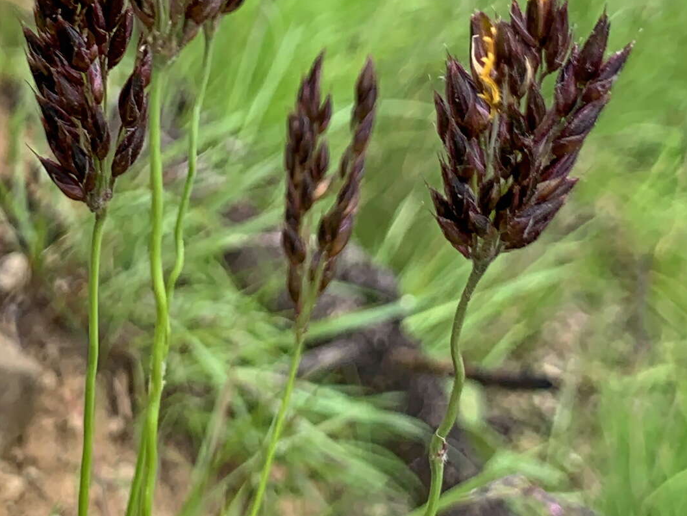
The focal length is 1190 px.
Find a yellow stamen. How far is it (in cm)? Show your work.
Pixel: (487, 67)
Endpoints: (484, 28), (492, 111)
Span in pixels = √((492 - 484)² + (111 - 28)²) = 83 px
True span ≈ 1.1 cm
Distance = focal length × true span / span in pixels = 1190 × 1.1 / 83 = 15.8 cm
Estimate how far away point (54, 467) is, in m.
0.349
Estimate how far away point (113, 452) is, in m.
0.365
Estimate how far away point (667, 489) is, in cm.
39.9
